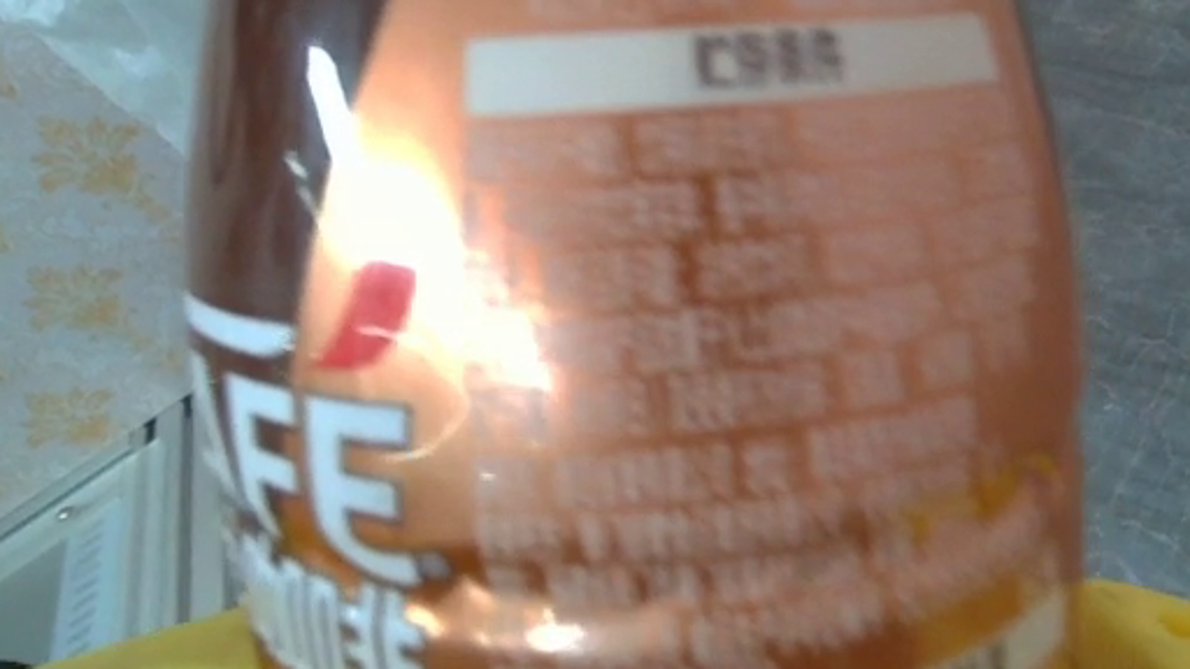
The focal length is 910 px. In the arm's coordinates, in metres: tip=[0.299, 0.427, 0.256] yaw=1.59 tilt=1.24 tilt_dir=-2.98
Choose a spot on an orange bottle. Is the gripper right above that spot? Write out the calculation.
Orange bottle: pixel (633, 317)
Where the gripper would land: (735, 622)
Gap right in the image: about 0.014 m (as if seen from straight overhead; perspective puts the point's pixel left of the landing spot)
Gap up in the image: about -0.002 m
Image right, in the arm's axes = (cos(yaw), sin(yaw)) = (cos(1.59), sin(1.59)) = (-0.019, 1.000)
Image up, in the arm's axes = (-sin(yaw), cos(yaw)) = (-1.000, -0.019)
Move = gap right * image right + gap up * image up = 0.014 * (-0.019, 1.000) + (-0.002) * (-1.000, -0.019) = (0.002, 0.014) m
Target = tip + move = (0.299, 0.427) + (0.002, 0.014) = (0.301, 0.441) m
Length of the move = sqrt(0.002^2 + 0.014^2) = 0.014 m
Lined up (within 0.02 m)? 0.014 < 0.02, so yes
